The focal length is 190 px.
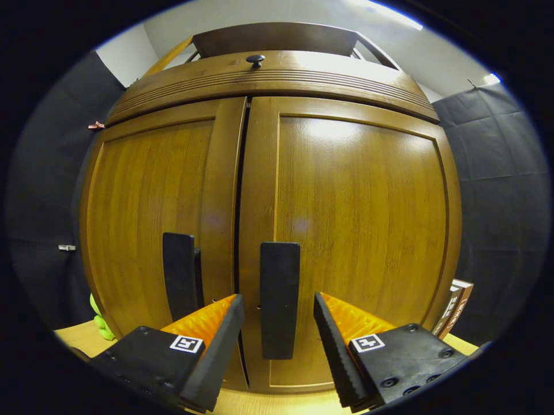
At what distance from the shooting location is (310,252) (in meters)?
0.168

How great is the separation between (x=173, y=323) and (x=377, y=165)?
238 mm

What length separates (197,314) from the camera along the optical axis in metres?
0.101

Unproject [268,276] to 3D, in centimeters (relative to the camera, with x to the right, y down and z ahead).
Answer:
(-0.7, 6.2, 13.7)

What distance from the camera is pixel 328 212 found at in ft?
0.561

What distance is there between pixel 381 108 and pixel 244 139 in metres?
0.181

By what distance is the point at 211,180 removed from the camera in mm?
179

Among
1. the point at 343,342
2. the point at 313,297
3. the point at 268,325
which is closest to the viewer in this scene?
the point at 343,342

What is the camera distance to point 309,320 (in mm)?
160

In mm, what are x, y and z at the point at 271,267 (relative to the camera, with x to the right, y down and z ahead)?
(-4, 53, 138)

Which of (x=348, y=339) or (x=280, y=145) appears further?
(x=280, y=145)

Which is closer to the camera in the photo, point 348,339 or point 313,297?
point 348,339

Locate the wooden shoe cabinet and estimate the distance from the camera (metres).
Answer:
[357,202], 0.170 metres

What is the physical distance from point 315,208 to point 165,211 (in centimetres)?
15.8

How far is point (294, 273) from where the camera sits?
136 millimetres

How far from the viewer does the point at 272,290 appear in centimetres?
13.5

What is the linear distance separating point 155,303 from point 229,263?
129 mm

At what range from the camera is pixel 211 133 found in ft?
0.607
